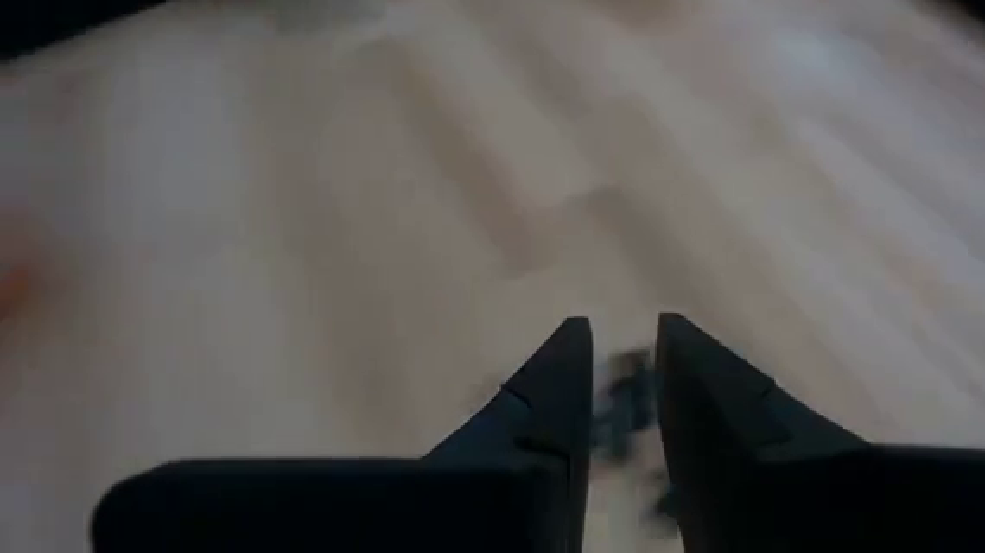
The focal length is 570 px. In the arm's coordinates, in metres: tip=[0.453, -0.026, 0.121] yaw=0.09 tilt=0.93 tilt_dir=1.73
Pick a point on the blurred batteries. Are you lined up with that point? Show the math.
Blurred batteries: pixel (617, 415)
Where the gripper would land, going straight down: (616, 470)
Offset right in the image ≈ 0.001 m
Offset up in the image ≈ 0.020 m
Image right, in the arm's axes = (cos(yaw), sin(yaw)) = (cos(0.09), sin(0.09)) = (0.996, 0.090)
Image up, in the arm's axes = (-sin(yaw), cos(yaw)) = (-0.090, 0.996)
Move = offset right · image right + offset up · image up = 0.001 · (0.996, 0.090) + 0.020 · (-0.090, 0.996) = (-0.001, 0.020) m
Target = tip + move = (0.453, -0.026) + (-0.001, 0.020) = (0.452, -0.006) m
Length of the move = √((-0.001)² + 0.020²) = 0.02002 m
Lined up (within 0.02 m)? 0.02002 ≥ 0.02, so no
